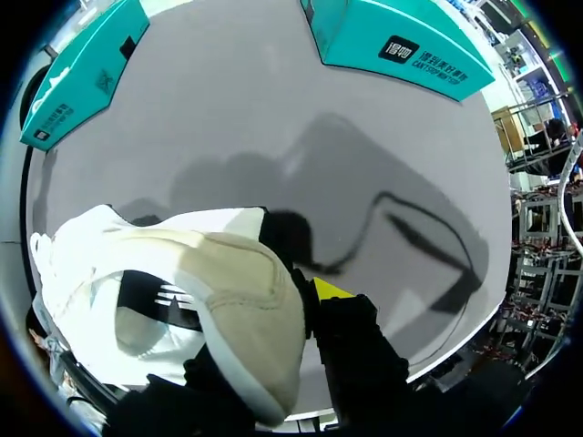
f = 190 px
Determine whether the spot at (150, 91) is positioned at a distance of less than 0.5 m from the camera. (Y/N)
Y.

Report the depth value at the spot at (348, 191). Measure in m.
0.234 m.

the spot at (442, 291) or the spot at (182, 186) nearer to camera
The spot at (182, 186).

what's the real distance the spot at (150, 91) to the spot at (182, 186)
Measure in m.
0.194 m.

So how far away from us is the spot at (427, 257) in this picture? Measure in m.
0.246 m.

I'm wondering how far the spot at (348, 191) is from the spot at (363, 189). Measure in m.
0.022 m.

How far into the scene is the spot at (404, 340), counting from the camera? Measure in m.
0.236 m.

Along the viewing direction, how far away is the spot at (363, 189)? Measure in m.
0.237 m.

